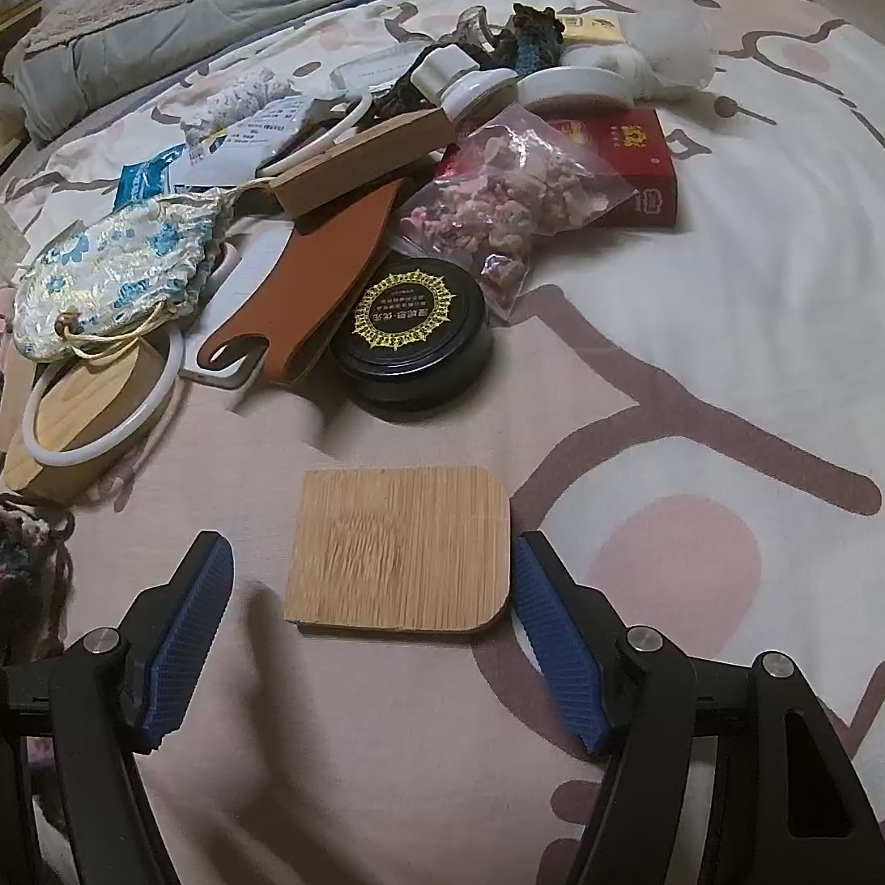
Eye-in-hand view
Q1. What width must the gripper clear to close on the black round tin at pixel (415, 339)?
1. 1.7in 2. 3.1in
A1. 1.

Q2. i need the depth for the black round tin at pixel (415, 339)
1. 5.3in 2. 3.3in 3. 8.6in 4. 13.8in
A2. 1.

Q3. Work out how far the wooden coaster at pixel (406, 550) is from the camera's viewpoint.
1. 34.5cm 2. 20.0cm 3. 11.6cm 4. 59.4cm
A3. 3.

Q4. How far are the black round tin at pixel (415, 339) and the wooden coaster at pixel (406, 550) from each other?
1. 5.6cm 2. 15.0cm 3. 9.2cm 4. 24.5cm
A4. 1.

